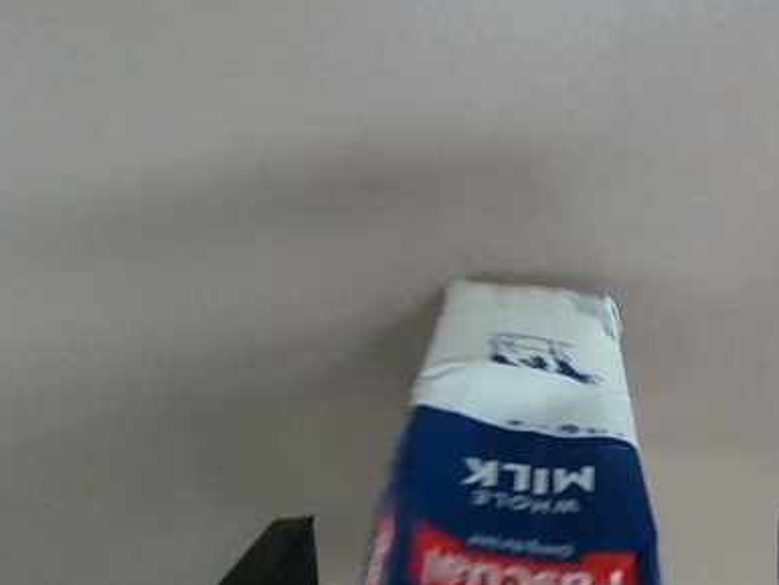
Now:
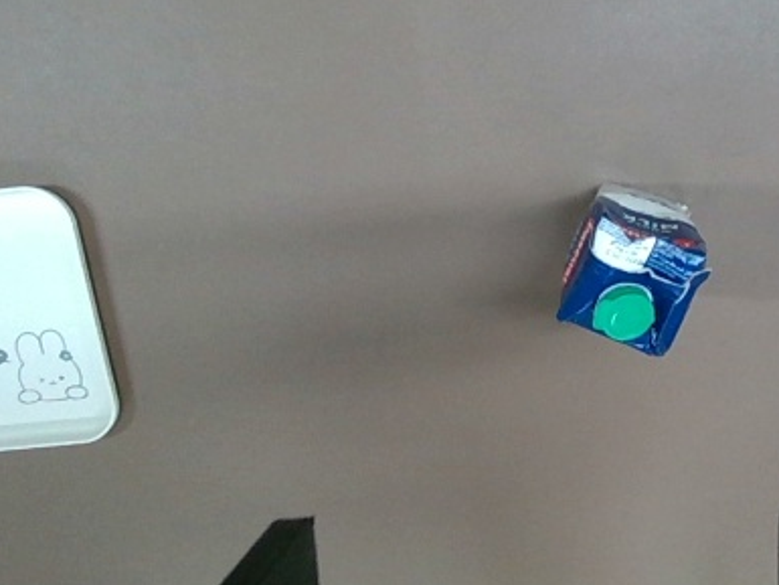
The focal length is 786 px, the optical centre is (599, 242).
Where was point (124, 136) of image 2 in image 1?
out of view
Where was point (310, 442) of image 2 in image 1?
out of view
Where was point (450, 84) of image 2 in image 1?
[115, 121]
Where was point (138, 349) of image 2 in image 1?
out of view
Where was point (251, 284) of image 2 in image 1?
out of view
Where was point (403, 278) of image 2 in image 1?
[92, 492]
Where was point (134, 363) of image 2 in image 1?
out of view
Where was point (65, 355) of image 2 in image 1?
out of view
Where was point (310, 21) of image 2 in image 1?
out of view
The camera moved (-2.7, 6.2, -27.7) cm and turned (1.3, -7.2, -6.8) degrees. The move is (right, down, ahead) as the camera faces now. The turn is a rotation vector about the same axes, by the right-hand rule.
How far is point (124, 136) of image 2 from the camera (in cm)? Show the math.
Same point in image 1: out of view, so can't triangulate
Depth by eye ≈ 61.1 cm
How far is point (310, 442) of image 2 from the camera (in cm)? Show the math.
Same point in image 1: out of view, so can't triangulate
Depth by eye ≈ 66.2 cm
